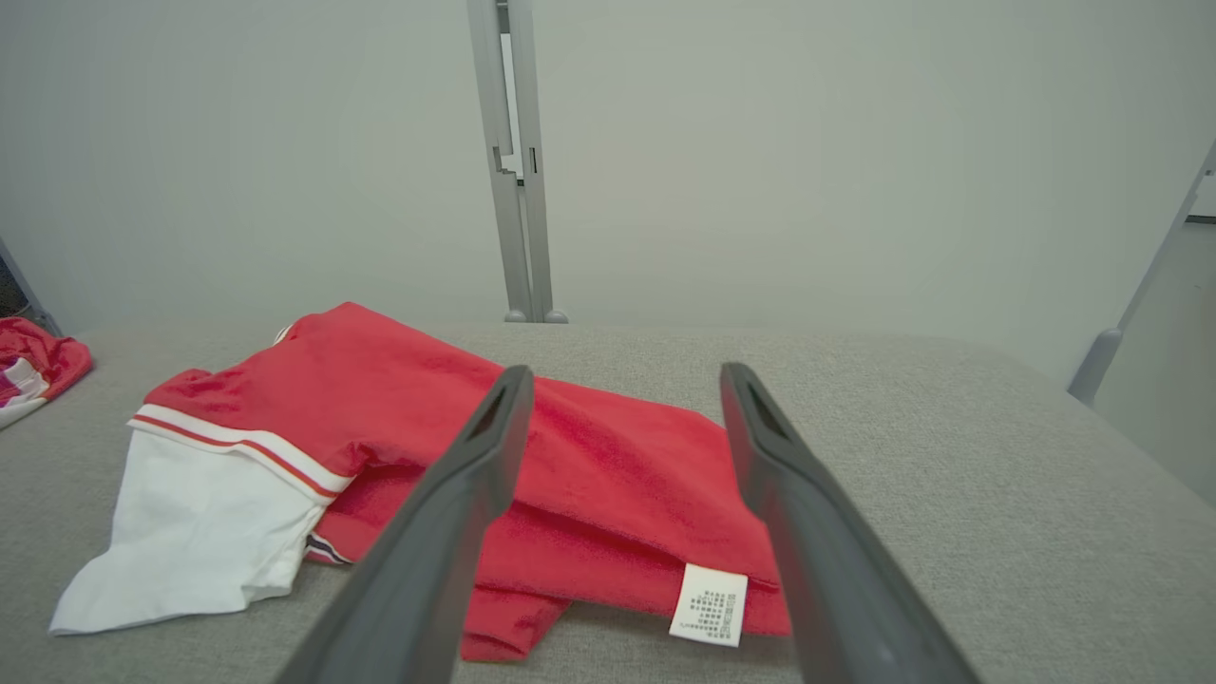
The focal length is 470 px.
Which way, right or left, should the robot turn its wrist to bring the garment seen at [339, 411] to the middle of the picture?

left

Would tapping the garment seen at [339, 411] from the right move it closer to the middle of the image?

no

